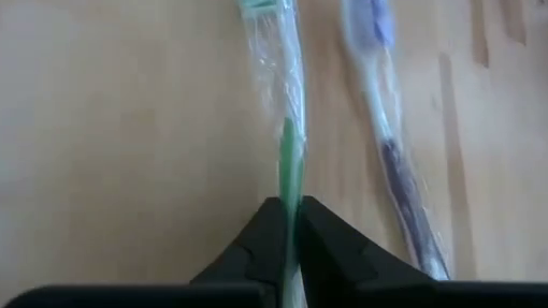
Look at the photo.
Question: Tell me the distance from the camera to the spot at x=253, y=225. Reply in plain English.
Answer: The spot at x=253, y=225 appears at a camera distance of 8.3 cm.

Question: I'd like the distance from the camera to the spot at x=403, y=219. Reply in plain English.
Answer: The distance between the lens and the spot at x=403, y=219 is 14.5 cm.

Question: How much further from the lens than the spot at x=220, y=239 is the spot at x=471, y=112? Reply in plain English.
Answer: The spot at x=471, y=112 is more remote from the camera than the spot at x=220, y=239 by 7.6 cm.

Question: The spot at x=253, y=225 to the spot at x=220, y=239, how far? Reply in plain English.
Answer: The direct distance between the spot at x=253, y=225 and the spot at x=220, y=239 works out to 2.7 cm.

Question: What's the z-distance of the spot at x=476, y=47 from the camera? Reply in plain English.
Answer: The spot at x=476, y=47 appears at a camera distance of 19.5 cm.

